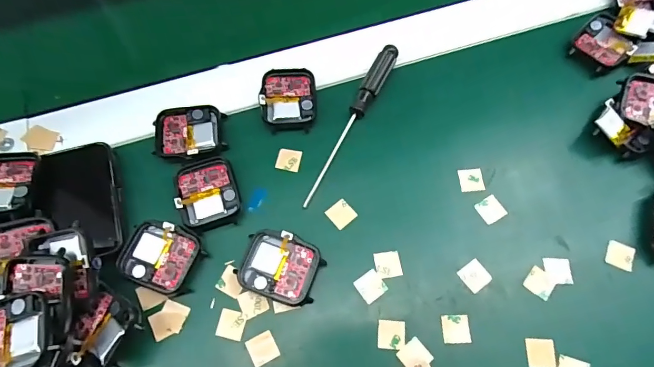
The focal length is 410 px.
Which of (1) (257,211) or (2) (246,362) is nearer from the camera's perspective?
(2) (246,362)

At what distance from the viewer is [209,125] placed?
0.281 meters

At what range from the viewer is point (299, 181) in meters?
0.272

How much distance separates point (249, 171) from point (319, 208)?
0.172 ft

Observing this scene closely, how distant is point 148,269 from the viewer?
0.798 ft

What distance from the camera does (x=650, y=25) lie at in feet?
0.975

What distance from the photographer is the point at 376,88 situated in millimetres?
286

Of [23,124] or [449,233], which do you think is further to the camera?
[23,124]

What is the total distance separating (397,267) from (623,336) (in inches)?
5.19

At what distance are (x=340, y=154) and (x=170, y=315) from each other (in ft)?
0.470

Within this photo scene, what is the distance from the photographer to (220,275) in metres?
0.249

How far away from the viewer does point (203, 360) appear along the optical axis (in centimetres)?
23.2

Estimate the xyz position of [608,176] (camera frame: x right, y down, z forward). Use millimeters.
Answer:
(186, -4, 274)

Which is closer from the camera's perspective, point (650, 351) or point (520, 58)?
point (650, 351)

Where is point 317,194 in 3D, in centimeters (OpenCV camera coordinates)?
(-0.6, 0.7, 26.8)

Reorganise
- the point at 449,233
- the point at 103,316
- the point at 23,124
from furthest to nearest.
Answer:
1. the point at 23,124
2. the point at 449,233
3. the point at 103,316

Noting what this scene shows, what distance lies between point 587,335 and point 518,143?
0.413ft

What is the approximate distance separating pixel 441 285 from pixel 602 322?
93 mm

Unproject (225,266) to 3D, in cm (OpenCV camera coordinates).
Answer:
(-6.1, 5.0, 25.0)

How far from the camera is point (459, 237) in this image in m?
0.257

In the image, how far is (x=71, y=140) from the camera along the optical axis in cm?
39.3

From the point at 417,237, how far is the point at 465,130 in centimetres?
8.8

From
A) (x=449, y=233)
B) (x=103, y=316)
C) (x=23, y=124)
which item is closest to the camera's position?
(x=103, y=316)
